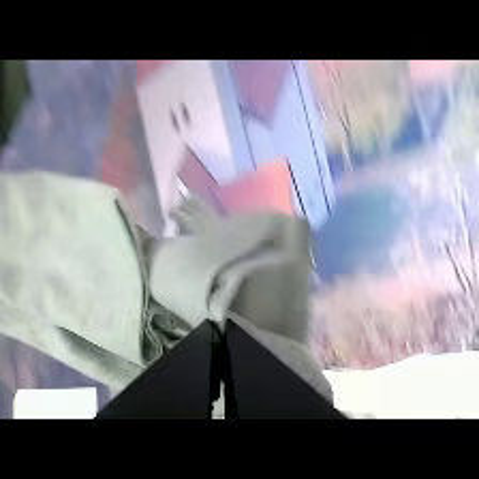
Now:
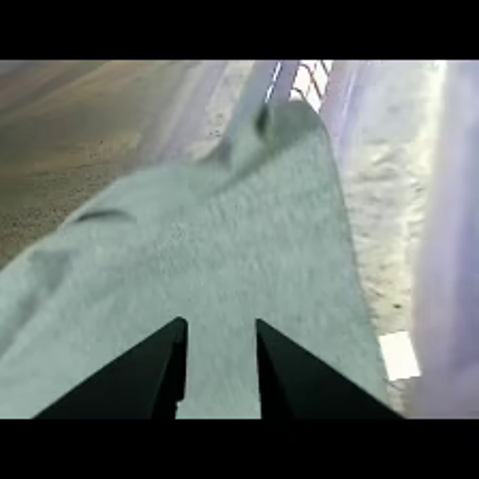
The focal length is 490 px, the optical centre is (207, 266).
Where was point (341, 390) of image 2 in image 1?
on the gripper
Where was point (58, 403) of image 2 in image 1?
on the gripper
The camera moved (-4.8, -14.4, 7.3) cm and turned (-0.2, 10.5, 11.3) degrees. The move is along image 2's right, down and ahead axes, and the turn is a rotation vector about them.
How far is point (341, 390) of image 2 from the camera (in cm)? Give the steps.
In image 1: it moves with the camera, so can't triangulate
Depth by eye ≈ 13.4 cm
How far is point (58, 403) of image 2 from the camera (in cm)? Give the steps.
In image 1: it moves with the camera, so can't triangulate
Depth by eye ≈ 12.9 cm
